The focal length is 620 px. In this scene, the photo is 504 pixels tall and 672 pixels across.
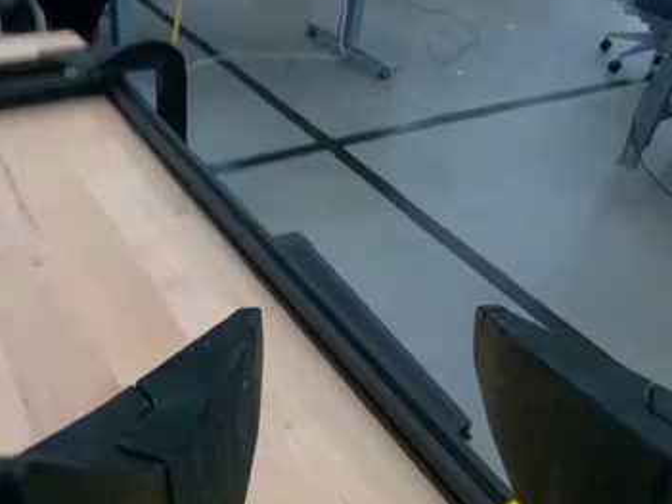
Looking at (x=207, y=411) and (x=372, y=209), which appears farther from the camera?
(x=372, y=209)

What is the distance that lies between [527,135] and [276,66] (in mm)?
1202

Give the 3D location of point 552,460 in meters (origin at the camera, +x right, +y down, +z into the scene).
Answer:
(0.028, 0.027, 0.082)

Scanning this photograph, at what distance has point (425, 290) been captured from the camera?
1.750 metres

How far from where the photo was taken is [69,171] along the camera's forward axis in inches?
19.31

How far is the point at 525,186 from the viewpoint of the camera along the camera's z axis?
2.291 metres

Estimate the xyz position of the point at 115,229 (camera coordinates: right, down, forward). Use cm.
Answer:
(-16.0, -1.7, 44.1)

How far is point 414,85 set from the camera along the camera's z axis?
9.629 feet

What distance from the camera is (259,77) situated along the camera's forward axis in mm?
2807

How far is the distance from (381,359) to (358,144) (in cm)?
209.5

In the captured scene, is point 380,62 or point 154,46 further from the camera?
point 380,62

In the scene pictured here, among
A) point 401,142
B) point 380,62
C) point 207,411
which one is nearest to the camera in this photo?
point 207,411

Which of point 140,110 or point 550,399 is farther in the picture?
point 140,110

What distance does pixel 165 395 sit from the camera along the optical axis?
0.070 m

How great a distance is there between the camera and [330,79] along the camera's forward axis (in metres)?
2.881

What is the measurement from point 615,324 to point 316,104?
58.60 inches

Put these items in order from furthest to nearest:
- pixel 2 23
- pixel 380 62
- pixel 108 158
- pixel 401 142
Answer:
pixel 380 62
pixel 401 142
pixel 2 23
pixel 108 158

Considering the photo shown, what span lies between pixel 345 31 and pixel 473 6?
4.899ft

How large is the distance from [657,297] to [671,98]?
982 mm

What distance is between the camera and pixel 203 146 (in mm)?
2238

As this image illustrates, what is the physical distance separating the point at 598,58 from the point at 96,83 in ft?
11.743

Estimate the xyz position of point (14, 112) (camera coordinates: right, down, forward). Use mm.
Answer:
(-299, -130, 554)

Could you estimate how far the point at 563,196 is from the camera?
2273 mm
